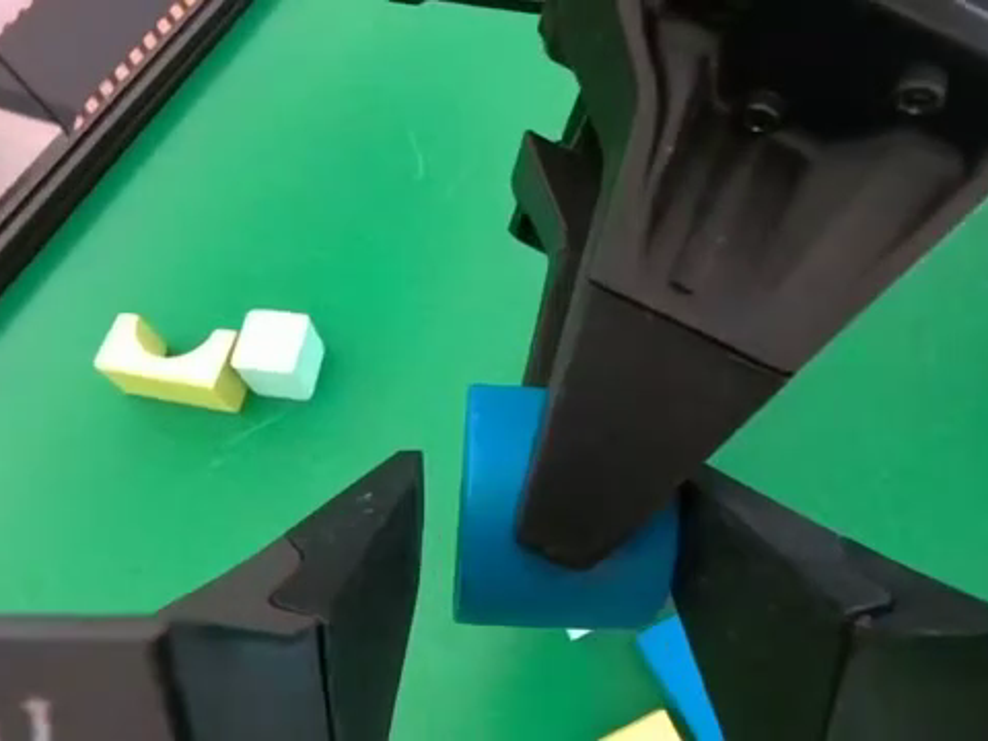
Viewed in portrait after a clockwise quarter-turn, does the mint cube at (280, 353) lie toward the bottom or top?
Top.
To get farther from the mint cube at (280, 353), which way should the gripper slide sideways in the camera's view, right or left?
Right.
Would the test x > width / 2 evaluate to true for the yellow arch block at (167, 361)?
No.
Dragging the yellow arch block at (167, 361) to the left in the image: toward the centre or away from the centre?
Away from the centre.
